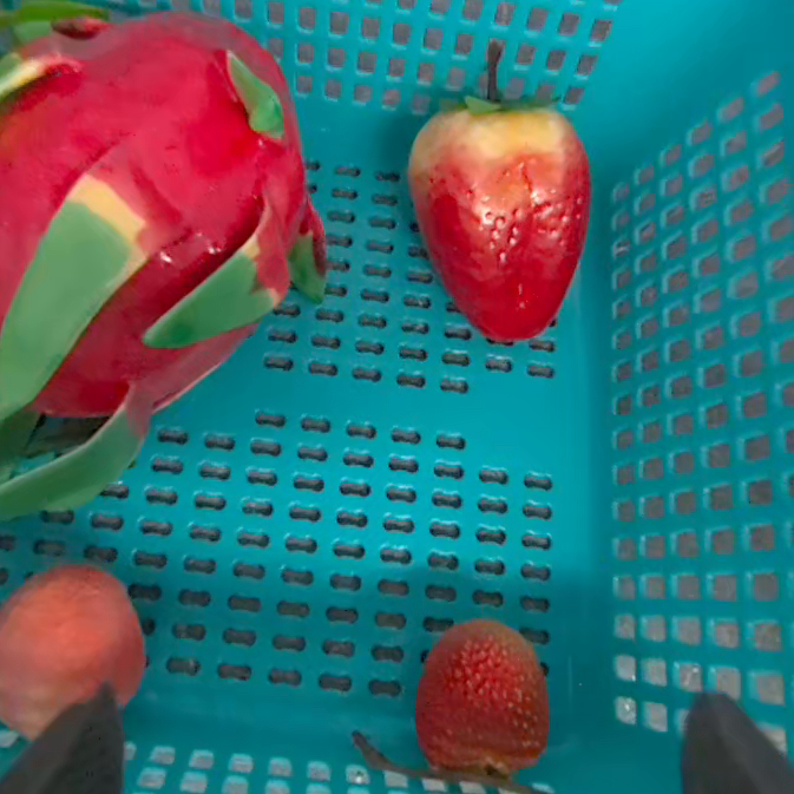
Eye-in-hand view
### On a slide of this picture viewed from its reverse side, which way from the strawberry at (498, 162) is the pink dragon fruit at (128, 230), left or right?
Right

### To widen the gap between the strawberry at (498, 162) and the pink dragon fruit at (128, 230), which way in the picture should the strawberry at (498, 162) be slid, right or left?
Right

